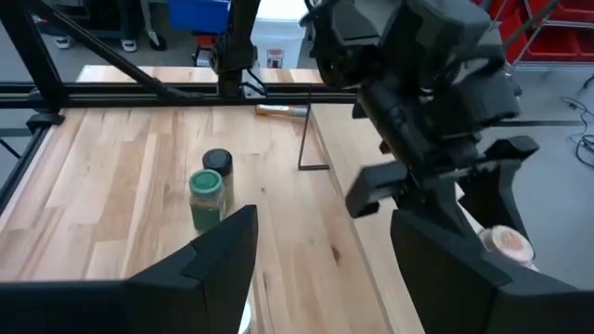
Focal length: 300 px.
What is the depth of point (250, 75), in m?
0.753
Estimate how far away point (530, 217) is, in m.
1.685
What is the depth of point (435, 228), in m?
0.088
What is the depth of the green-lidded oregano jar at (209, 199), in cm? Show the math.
Actual span ≈ 4.7 cm
Edges: (191, 202), (225, 198)
Span in pixels = √((225 - 191)² + (202 - 198)²) = 34 px
Distance = focal length × actual span / span in pixels = 300 × 4.7 / 34 = 41.5 cm
